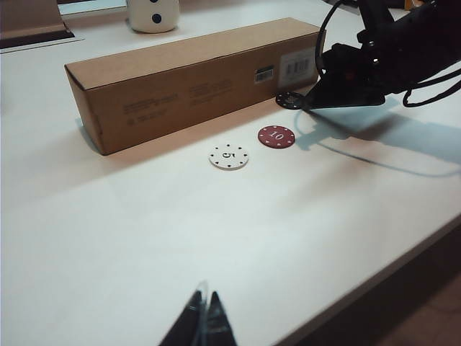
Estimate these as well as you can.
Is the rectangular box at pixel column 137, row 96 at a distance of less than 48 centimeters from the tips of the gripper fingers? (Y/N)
Y
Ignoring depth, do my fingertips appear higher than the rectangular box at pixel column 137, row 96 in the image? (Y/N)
N
